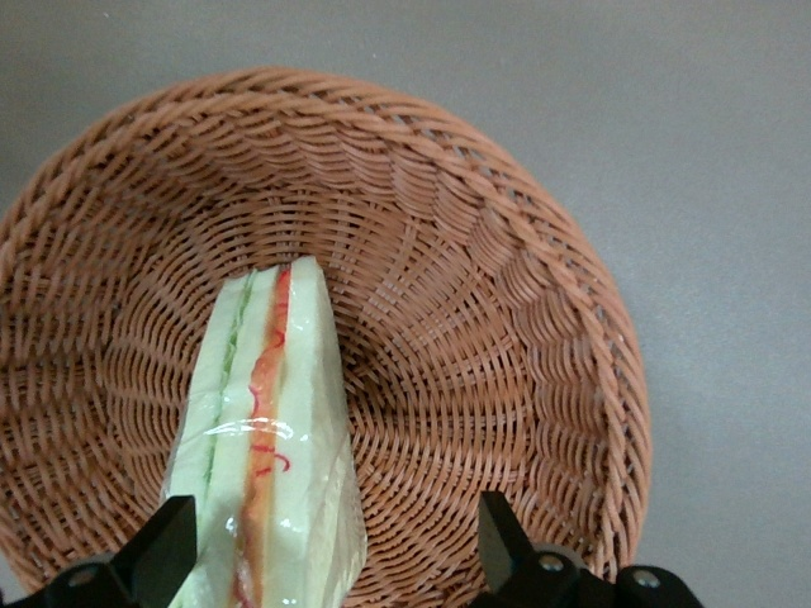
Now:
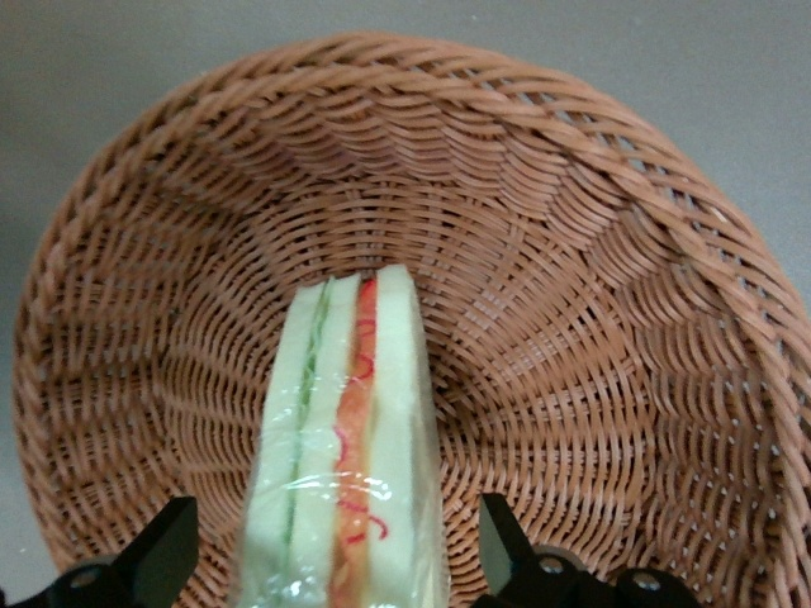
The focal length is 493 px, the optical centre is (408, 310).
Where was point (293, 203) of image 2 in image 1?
[223, 208]
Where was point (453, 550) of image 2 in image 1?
[367, 512]
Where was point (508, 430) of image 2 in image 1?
[409, 399]
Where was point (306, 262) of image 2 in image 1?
[234, 259]
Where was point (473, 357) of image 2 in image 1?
[376, 337]
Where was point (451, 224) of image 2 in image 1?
[357, 225]
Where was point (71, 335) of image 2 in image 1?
[18, 325]
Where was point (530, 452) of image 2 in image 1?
[427, 419]
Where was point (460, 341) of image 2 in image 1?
[365, 323]
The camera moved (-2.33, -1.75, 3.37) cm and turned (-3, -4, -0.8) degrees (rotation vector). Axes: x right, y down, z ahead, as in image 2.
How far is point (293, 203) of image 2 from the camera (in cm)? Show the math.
Same point in image 1: (223, 208)
Lens distortion: small
Corrected for the turn = (223, 208) rotated by (3, 4, 0.8) degrees = (261, 181)
Parallax in x = 261 − 293 = -32 px
Pixels from centre = 261 − 408 = -147 px
Depth = (focal length × move right − pixels from centre × move ahead) / parallax = (493 × (-2.33) − (-147) × 3.37) / (-32) = (-1148.69 − (-495.39)) / (-32) = -653.3 / (-32) = 20.4 cm
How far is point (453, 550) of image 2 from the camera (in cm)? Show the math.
Same point in image 1: (367, 512)
Lens distortion: small
Corrected for the turn = (367, 512) rotated by (3, 4, 0.8) degrees = (399, 481)
Parallax in y = 481 − 550 = -69 px
Pixels from centre = 481 − 310 = 171 px
Depth = (focal length × move down − pixels from centre × move ahead) / parallax = (493 × (-1.75) − 171 × 3.37) / (-69) = (-862.75 − 576.27) / (-69) = -1439.02 / (-69) = 20.9 cm
